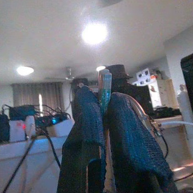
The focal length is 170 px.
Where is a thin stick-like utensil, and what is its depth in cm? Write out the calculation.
Location: (105, 86)
Edges: (105, 69), (105, 113)
Size in the image = 113 - 69 = 44 px
Physical size ≈ 2.3 cm
Distance from the camera = focal length · physical size / size in the image = 170 · 2.3 / 44 = 8.9 cm
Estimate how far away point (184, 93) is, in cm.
61.7
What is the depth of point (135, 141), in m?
0.061
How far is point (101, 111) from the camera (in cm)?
8.9
